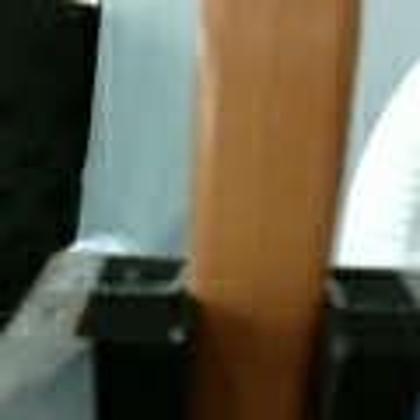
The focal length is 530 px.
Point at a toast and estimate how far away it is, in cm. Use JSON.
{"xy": [271, 176], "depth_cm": 5.4}
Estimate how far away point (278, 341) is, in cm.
6.0
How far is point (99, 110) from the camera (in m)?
0.605
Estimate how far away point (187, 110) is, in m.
0.426
